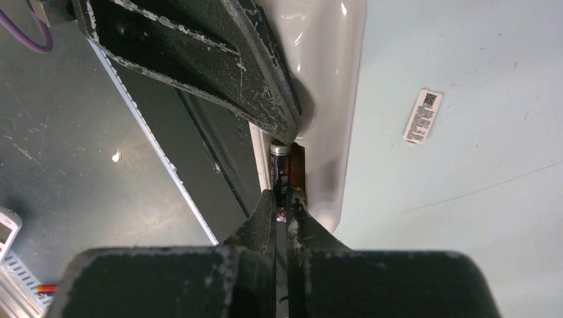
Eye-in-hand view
In this picture, how far from the camera is point <489, 132>?
a) 30.3 centimeters
b) 20.9 centimeters
c) 44.0 centimeters
=> a) 30.3 centimeters
Point <544, 190> is how far from the camera?
a) 31.7 centimeters
b) 14.4 centimeters
=> a) 31.7 centimeters
What depth does the camera see point <508, 50> at?
a) 27.5 centimeters
b) 127.5 centimeters
c) 59.2 centimeters
=> a) 27.5 centimeters
When you look at this picture and think about how far things are from the camera, which would you say is nearer, point <125, 40> or point <118, 211>?
a) point <125, 40>
b) point <118, 211>
=> a) point <125, 40>
Point <332, 139> or point <430, 19>: which one is nearer the camera?
a) point <332, 139>
b) point <430, 19>
=> a) point <332, 139>
What is the true 3D distance from point <125, 40> to point <118, 211>?
a) 76.8 centimeters
b) 36.7 centimeters
c) 53.1 centimeters
=> b) 36.7 centimeters
Between point <332, 139> and point <544, 190>, what's the distance?
a) 34.4 centimeters
b) 21.4 centimeters
=> a) 34.4 centimeters
